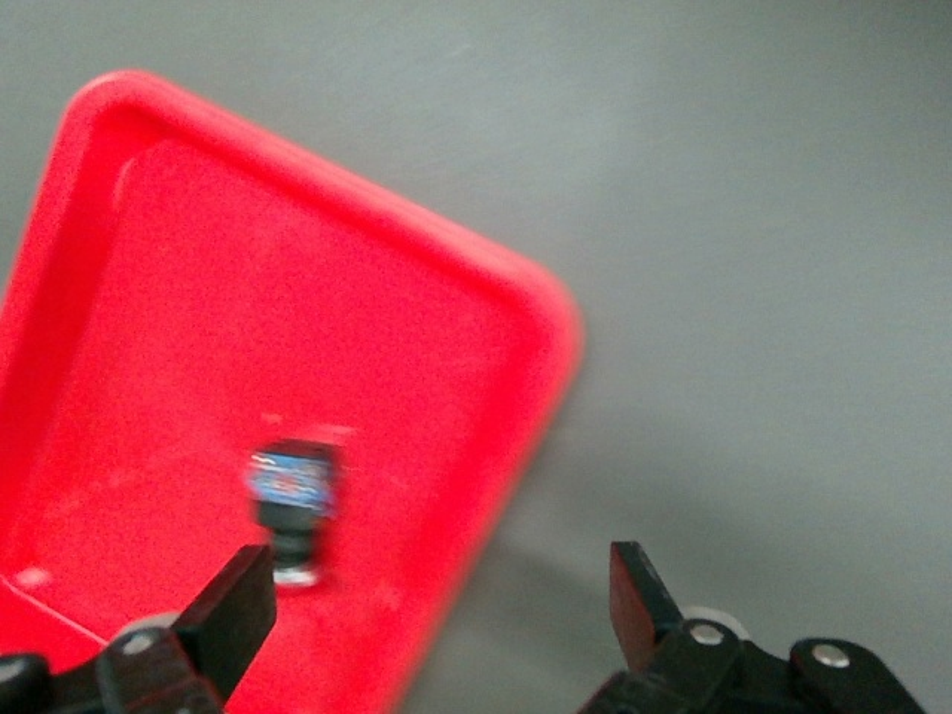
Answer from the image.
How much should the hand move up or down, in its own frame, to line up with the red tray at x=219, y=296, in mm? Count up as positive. 85
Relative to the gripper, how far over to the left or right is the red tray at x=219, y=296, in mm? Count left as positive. 127
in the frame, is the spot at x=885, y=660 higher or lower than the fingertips lower
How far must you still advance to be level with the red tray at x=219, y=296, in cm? 14.5
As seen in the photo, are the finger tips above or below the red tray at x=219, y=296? below
